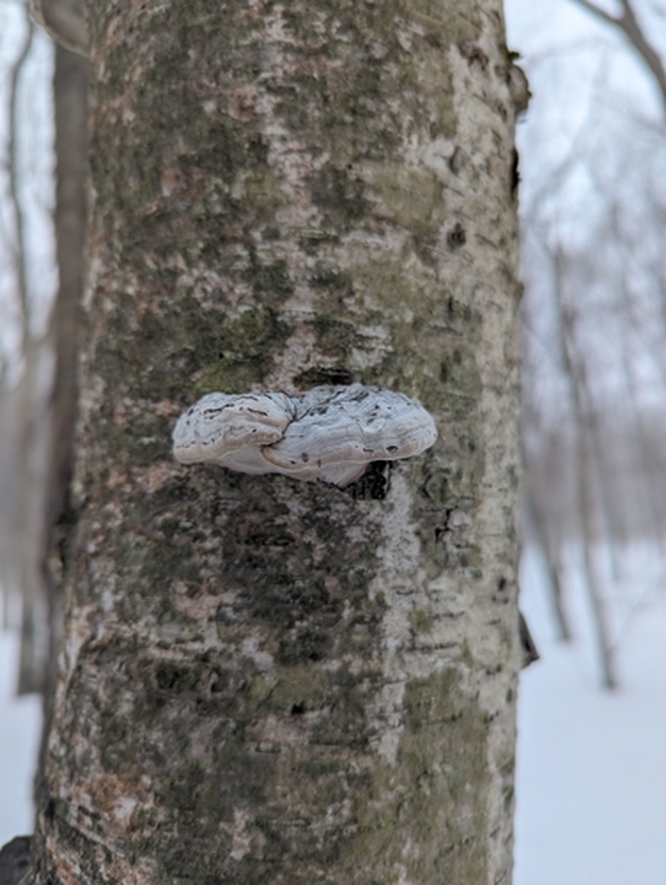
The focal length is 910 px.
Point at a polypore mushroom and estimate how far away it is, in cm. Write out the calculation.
Location: (303, 432)
Edge pixels: (174, 436), (434, 427)
Size in pixels = sqrt((434 - 174)^2 + (436 - 427)^2) = 260 px
Physical size: about 14.5 cm
Distance = focal length * physical size / size in pixels = 910 * 14.5 / 260 = 50.8 cm
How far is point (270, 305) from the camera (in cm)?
55.4
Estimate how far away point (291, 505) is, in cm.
54.1
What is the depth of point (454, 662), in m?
0.57
